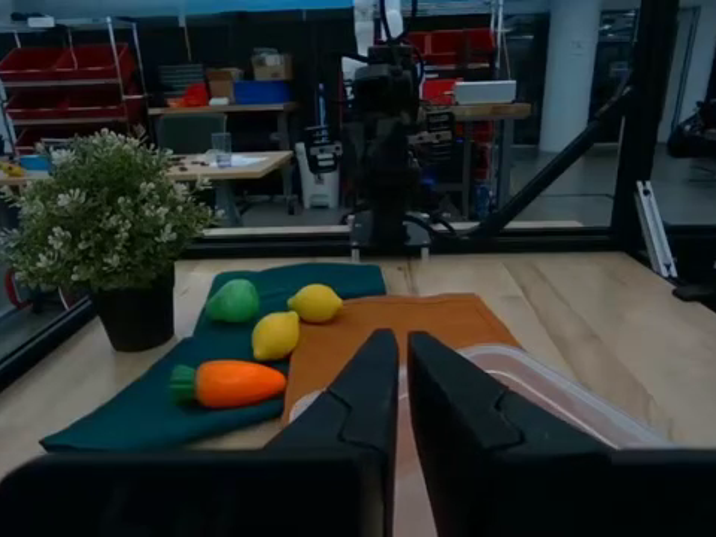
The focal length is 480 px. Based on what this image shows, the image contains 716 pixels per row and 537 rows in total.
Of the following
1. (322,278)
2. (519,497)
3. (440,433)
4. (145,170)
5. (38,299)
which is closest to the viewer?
(519,497)

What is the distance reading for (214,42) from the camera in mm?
4712

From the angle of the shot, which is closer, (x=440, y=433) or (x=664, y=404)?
(x=440, y=433)

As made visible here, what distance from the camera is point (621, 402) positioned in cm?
39.0

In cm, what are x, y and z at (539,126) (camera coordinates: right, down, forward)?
(207.7, -163.2, 553.0)

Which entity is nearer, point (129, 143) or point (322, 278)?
point (129, 143)

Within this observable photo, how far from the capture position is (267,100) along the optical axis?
15.334 feet

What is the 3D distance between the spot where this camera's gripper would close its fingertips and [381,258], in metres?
0.634

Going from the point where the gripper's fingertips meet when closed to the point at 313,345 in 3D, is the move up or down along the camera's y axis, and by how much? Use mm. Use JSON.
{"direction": "down", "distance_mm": 56}

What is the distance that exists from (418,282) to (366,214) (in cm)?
16.8

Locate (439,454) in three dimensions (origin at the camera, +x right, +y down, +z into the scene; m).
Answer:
(0.013, 0.031, 0.080)

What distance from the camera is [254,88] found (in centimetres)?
463.0

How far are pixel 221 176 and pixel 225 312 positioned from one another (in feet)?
6.080

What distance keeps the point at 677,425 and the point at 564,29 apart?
591.1 cm

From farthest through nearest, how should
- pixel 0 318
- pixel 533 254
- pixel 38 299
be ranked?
pixel 38 299
pixel 0 318
pixel 533 254

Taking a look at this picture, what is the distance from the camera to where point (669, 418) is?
36.8cm

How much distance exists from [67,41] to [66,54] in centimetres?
24.7

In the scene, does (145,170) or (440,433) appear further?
(145,170)

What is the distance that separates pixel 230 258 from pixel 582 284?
516mm

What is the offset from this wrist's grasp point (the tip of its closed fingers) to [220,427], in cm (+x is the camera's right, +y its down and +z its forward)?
(-11.5, 10.1, 25.5)

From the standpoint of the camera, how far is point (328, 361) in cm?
45.3

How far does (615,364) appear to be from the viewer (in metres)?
0.439

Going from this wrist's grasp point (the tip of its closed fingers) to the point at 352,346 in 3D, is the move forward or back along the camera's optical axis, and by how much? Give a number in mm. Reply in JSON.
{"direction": "forward", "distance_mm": 364}

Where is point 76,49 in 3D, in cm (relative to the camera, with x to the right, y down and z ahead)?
(-264.0, -205.0, 450.9)

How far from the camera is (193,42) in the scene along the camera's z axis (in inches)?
185.41

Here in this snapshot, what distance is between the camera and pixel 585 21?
17.047 ft

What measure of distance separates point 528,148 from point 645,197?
208.92 inches
